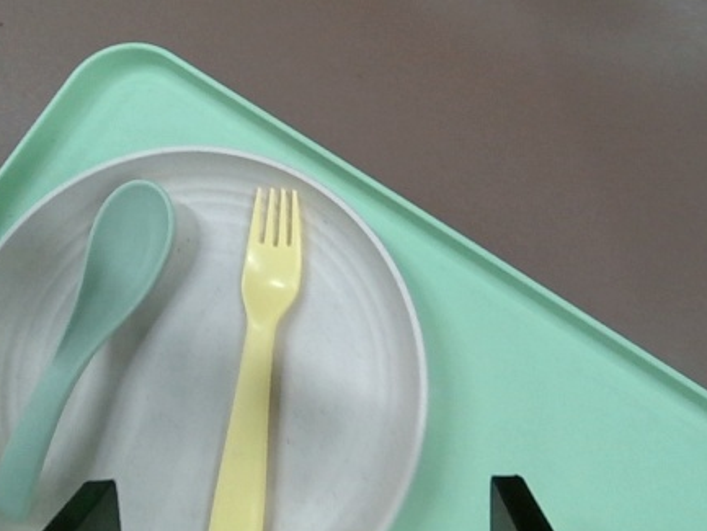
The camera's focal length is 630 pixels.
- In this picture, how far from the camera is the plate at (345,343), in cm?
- Approximately 26.5 cm.
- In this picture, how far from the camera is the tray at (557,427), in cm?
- Approximately 26.0 cm.
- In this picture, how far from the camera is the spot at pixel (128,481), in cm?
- Approximately 26.3 cm.
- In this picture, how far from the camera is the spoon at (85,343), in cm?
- Approximately 25.1 cm.
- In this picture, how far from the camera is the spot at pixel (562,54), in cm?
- Approximately 29.2 cm.
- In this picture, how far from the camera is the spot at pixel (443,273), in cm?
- Approximately 27.4 cm.
